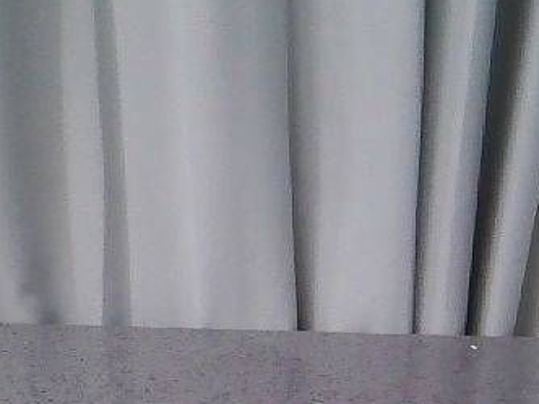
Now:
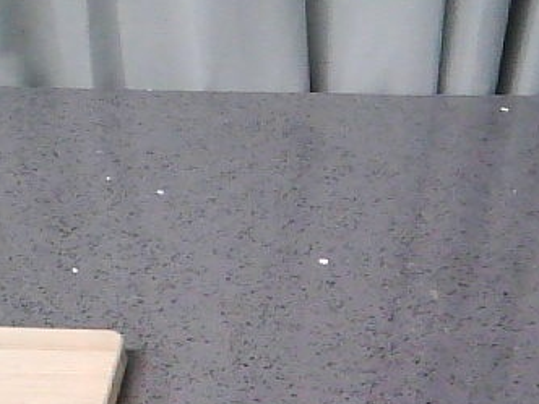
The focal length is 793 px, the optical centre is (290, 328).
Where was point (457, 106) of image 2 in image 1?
[430, 343]
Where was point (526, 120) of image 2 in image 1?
[494, 357]
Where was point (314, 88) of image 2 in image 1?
[301, 326]
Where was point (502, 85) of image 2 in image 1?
[470, 327]
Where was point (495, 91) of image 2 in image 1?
[465, 332]
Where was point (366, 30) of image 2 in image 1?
[347, 278]
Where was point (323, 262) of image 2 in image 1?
out of view
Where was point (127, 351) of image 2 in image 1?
out of view
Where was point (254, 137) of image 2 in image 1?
[247, 366]
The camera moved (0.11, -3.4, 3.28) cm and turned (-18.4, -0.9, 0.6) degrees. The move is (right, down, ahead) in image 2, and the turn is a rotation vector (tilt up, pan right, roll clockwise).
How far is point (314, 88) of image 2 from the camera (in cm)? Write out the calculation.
Same point in image 1: (301, 326)
Lens distortion: small
Corrected for the turn = (301, 326) rotated by (18.4, 0.9, -0.6) degrees = (313, 62)
Disparity in y = 62 - 88 = -26 px
Pixels from centre = 62 - 328 = -266 px
Depth = (focal length * move down - pixels from centre * move ahead) / disparity = (793 * (-3.4) - (-266) * 3.28) / (-26) = (-2696.2 - (-872.48)) / (-26) = -1823.72 / (-26) = 70.1 cm
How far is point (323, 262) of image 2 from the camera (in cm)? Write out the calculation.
Same point in image 1: out of view, so can't triangulate
Depth ~ 50.3 cm
